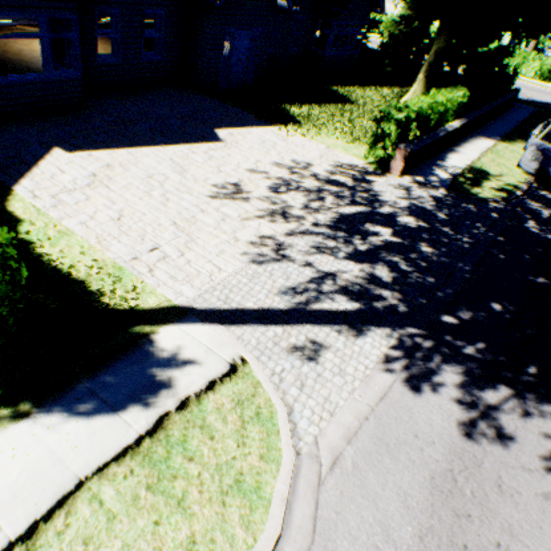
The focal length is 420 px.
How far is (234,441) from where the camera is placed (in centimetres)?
524

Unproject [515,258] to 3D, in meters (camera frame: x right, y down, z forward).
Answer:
(6.05, -0.38, 11.41)

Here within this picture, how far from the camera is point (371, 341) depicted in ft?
24.6

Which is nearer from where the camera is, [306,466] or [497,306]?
[306,466]

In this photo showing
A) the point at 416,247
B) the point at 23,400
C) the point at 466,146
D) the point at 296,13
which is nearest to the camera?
the point at 23,400

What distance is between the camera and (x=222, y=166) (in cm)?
1233

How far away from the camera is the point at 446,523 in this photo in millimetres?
5113

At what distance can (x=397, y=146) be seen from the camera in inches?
554

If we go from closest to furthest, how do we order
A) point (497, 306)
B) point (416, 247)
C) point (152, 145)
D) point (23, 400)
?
point (23, 400) < point (497, 306) < point (416, 247) < point (152, 145)

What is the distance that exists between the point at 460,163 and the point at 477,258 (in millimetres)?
7039

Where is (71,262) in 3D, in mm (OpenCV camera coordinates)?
(-3744, -228, 7508)

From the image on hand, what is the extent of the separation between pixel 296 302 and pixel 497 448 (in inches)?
151

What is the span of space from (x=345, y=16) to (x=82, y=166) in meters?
20.0

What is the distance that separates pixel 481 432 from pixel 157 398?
4.78 metres

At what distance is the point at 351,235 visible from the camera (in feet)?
34.5

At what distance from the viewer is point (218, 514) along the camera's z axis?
447 cm

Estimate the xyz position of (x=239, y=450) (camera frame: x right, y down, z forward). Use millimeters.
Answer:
(-460, 2208, 5153)

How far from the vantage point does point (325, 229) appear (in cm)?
1057

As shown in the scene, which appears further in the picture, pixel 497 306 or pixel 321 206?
pixel 321 206

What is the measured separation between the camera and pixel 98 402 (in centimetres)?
522

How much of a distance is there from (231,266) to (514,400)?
5.44 m

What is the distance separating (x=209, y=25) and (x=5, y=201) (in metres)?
11.8

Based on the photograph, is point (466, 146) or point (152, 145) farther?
point (466, 146)
